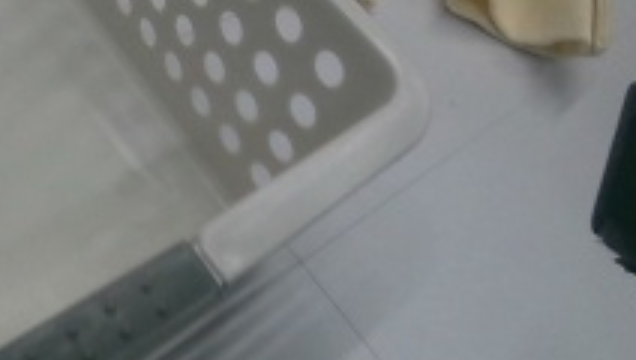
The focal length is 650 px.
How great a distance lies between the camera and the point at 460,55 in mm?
282

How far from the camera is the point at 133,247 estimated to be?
18.6 centimetres

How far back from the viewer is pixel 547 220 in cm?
25.0

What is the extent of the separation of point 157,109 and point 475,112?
12.8 cm

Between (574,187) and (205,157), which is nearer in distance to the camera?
(205,157)

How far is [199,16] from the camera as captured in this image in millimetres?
175

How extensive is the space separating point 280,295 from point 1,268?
0.264 ft

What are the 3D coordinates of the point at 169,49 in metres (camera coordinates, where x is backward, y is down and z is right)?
(-0.193, -0.040, -0.045)

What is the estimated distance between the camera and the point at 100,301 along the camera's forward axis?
0.299ft

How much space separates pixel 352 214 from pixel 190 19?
0.09 metres

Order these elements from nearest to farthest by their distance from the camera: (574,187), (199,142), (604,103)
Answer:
(199,142), (574,187), (604,103)

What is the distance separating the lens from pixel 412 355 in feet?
0.66

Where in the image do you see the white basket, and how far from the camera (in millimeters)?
(301, 76), 158 millimeters

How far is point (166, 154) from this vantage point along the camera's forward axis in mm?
204

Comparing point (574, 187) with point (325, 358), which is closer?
point (325, 358)

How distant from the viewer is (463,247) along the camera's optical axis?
230 mm

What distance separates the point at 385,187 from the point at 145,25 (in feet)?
0.32

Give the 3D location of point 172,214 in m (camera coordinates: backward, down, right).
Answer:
(-0.195, 0.011, -0.045)
